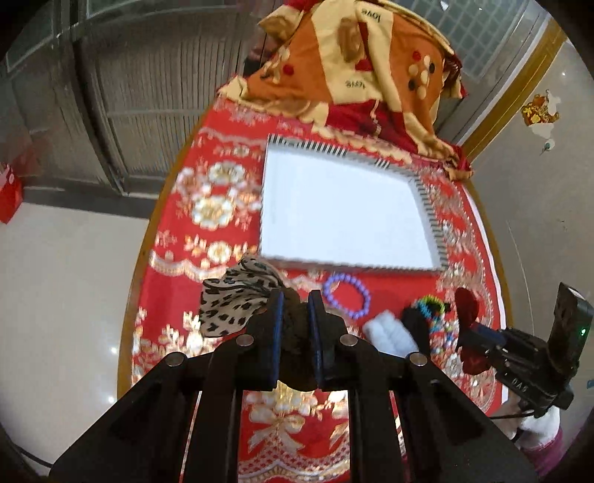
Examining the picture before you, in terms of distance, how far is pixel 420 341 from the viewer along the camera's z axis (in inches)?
10.96

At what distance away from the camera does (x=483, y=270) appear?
0.425m

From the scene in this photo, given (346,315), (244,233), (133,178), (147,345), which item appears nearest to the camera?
(147,345)

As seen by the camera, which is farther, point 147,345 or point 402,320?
point 402,320

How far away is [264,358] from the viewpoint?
0.071 metres

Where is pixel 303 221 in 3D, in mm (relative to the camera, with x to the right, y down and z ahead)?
(14, -32, 343)

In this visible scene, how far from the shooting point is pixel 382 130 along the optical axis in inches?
19.80

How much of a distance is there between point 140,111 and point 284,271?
942mm

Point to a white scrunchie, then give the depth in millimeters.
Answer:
(390, 332), 260 millimeters

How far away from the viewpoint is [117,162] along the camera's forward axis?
0.910 m

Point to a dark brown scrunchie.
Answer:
[295,322]

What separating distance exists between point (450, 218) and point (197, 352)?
0.580 m

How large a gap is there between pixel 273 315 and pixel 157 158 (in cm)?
117.4

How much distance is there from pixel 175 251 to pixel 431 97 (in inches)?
31.13

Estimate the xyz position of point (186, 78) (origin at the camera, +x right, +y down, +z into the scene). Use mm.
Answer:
(-384, -587, 591)

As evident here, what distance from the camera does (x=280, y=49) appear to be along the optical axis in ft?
1.466

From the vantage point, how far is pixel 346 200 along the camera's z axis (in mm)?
387

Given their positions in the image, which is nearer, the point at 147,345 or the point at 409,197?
the point at 147,345

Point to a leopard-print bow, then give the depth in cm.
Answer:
[234,297], 14.6 cm

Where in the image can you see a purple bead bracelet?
(346, 298)

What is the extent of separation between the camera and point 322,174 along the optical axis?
0.399 meters
